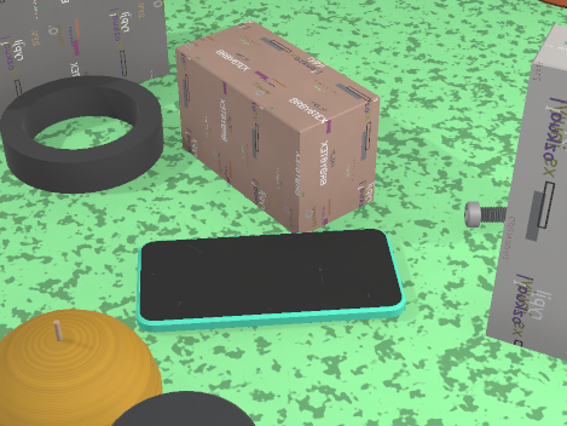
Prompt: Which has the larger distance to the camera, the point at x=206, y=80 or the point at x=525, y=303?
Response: point at x=206, y=80

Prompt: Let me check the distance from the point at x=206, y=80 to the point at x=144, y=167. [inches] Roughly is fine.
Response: 3

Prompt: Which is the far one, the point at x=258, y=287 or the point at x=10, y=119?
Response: point at x=10, y=119

